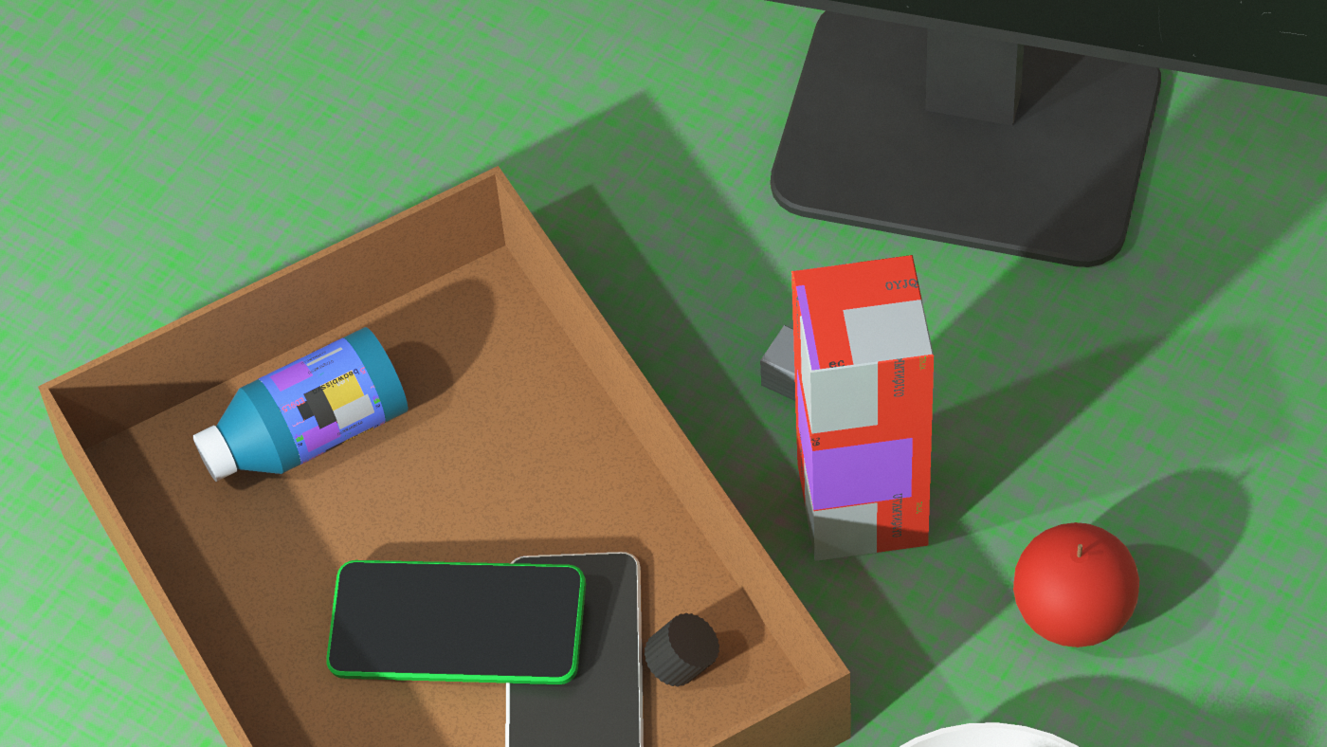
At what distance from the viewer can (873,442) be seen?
1871mm

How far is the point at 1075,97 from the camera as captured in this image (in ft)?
7.000

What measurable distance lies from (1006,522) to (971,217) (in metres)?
0.211

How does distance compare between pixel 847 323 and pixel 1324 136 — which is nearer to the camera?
pixel 847 323

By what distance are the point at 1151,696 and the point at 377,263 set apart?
1.712 ft

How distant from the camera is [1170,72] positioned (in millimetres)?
2153

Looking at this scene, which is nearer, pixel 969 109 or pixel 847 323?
pixel 847 323

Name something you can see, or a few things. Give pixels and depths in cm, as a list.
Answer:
- monitor (1012, 111): 211.2 cm
- cap (681, 649): 189.8 cm

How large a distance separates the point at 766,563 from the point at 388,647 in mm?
222

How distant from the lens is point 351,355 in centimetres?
199.3

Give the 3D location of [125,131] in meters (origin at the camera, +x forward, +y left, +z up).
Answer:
(2.168, 0.339, 0.153)

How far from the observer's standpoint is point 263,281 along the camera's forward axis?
78.95 inches

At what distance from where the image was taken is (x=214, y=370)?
204.1cm

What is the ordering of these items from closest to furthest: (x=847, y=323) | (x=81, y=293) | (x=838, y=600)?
(x=847, y=323)
(x=838, y=600)
(x=81, y=293)

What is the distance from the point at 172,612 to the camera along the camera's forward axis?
6.181ft

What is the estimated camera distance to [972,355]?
2.043m

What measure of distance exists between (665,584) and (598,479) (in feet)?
0.269

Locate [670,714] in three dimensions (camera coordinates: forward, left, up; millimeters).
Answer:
(1916, -4, -190)
